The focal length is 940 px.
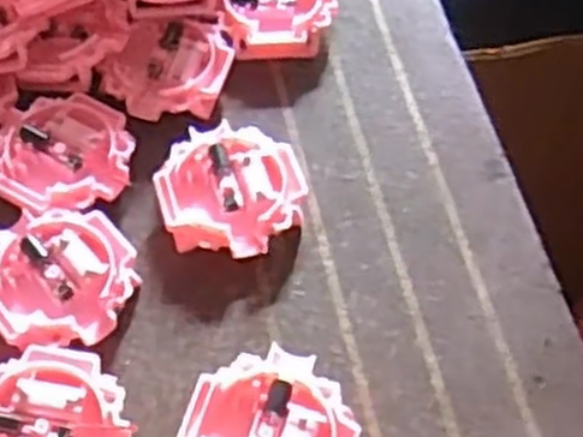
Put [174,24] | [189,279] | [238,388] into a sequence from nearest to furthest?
[238,388]
[189,279]
[174,24]

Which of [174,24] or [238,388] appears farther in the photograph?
[174,24]

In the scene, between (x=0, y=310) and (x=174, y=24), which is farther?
(x=174, y=24)

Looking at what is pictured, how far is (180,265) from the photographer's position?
0.339m

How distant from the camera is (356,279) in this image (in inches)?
13.37

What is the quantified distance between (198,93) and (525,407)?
16.6 cm

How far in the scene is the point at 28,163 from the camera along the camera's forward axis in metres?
0.347

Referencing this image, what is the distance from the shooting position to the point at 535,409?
317 millimetres

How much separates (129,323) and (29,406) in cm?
4.8

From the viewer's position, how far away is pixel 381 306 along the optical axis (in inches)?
13.13

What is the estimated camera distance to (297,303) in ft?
1.097

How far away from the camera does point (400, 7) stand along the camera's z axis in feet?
1.352

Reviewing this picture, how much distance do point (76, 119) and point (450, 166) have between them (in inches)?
5.68

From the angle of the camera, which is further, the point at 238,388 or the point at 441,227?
the point at 441,227

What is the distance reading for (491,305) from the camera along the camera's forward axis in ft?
1.101

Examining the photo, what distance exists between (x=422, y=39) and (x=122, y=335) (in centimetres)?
18.2

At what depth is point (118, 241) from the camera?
0.330m

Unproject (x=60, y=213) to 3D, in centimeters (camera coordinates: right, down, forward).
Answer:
(-8.3, -0.2, 33.4)

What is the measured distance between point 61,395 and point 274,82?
6.31 inches

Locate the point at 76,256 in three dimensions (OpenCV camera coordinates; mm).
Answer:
(-75, 13, 322)

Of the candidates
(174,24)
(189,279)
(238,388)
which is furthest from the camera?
(174,24)

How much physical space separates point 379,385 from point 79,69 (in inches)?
6.56

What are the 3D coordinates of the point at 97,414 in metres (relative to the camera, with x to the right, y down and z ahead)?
(-0.061, 0.062, 0.294)
